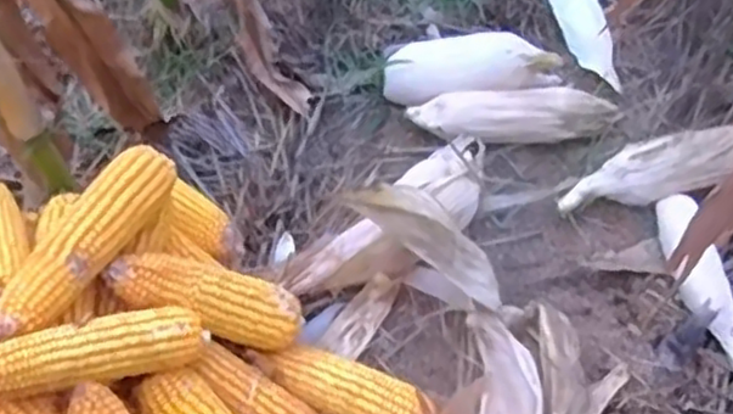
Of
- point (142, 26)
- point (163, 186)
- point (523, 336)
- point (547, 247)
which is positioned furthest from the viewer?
point (142, 26)

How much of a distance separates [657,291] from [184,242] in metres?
0.535

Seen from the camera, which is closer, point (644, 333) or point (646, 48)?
point (644, 333)

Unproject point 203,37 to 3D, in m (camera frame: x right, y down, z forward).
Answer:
(-0.223, -0.232, 1.110)

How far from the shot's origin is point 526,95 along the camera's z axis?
3.432 feet

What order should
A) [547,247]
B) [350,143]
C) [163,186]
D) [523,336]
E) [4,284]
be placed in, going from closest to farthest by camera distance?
[4,284] < [163,186] < [523,336] < [547,247] < [350,143]

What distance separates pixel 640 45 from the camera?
3.747ft

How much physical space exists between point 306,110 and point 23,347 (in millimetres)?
514

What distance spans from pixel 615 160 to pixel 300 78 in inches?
16.71

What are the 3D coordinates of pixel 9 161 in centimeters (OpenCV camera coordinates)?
(-44.5, -5.7, 101.2)

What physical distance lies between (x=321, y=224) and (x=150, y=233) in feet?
0.728

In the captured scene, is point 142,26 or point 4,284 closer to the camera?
point 4,284

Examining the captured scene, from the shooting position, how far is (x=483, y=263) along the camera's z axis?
0.828 m

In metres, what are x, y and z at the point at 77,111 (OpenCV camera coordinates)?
(-0.395, -0.130, 1.107)

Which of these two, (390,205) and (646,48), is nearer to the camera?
(390,205)

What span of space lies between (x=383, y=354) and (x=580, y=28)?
0.573 m

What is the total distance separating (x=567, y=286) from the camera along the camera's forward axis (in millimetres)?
932

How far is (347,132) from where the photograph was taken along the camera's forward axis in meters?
1.089

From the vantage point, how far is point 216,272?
0.778m

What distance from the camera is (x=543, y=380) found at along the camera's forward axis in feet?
2.563

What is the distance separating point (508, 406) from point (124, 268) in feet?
1.272

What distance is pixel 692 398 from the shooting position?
32.97 inches

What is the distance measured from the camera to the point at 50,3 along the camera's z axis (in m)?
0.762
